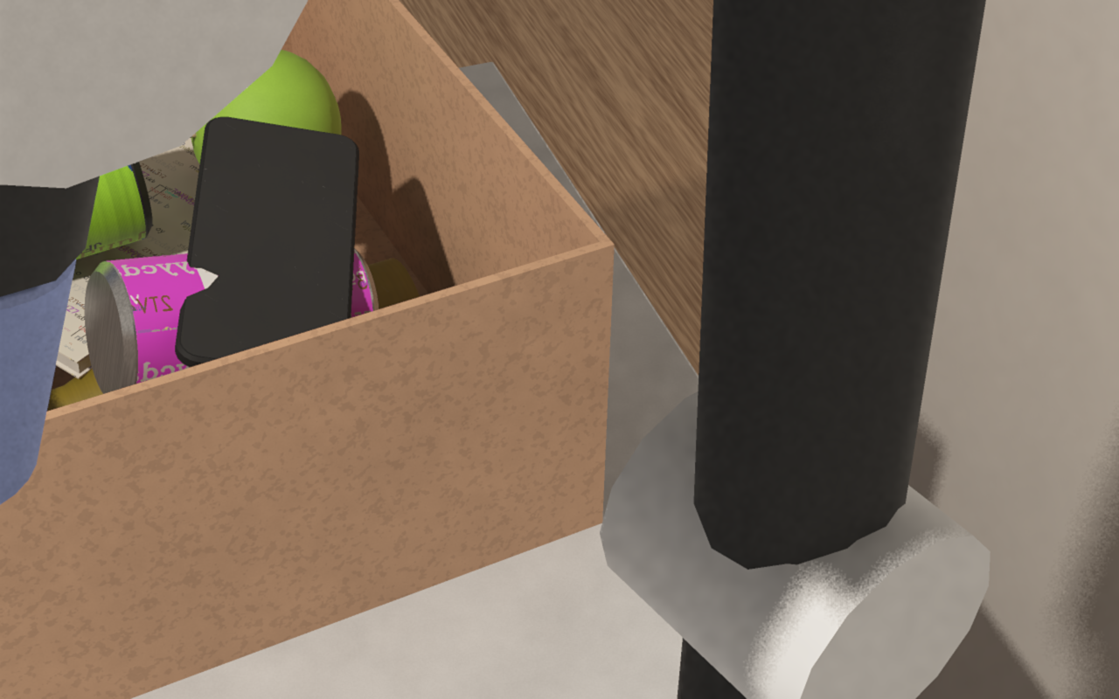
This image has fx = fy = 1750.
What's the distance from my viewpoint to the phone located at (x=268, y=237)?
~80.7 centimeters

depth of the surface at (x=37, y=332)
~29.7 centimeters

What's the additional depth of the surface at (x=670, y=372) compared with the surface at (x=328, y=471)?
~19.4 centimeters

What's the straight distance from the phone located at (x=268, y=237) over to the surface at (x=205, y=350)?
~7.6 centimeters

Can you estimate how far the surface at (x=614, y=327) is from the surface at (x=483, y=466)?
~19.9 centimeters

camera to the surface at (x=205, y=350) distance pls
~75.6 centimeters

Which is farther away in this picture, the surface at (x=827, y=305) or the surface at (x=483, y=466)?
The surface at (x=483, y=466)

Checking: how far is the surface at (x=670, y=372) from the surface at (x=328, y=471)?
~25.3 centimeters

